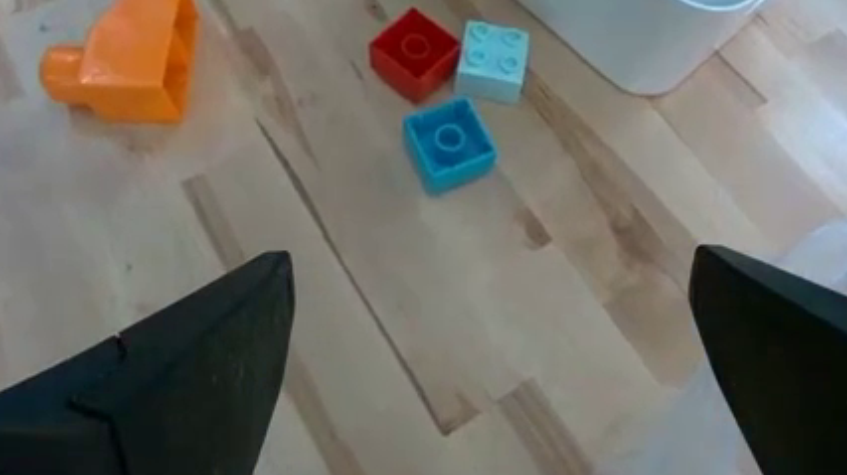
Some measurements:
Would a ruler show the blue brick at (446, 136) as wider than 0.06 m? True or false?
false
